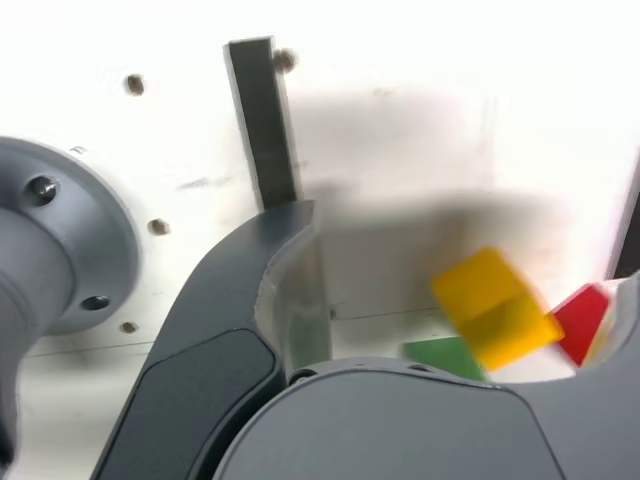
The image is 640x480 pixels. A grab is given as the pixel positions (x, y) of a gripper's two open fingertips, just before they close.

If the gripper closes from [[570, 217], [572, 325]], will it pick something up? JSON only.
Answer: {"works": false, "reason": "misses"}

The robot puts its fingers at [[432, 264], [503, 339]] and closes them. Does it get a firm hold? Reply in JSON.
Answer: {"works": true}

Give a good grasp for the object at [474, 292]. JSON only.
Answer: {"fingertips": [[433, 326], [536, 265]]}

